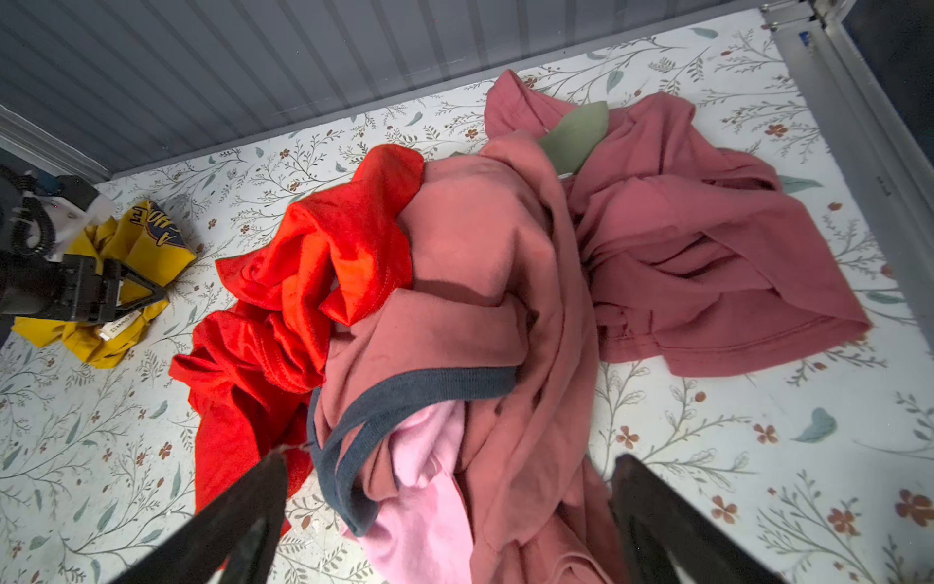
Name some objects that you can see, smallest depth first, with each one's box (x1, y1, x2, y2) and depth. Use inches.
mauve cloth: [314, 133, 625, 584], 7.1 in
light pink cloth: [358, 401, 473, 584], 8.6 in
mauve cloth: [485, 71, 871, 376], 8.6 in
red cloth: [169, 145, 424, 511], 9.0 in
olive green cloth: [539, 101, 609, 175], 11.8 in

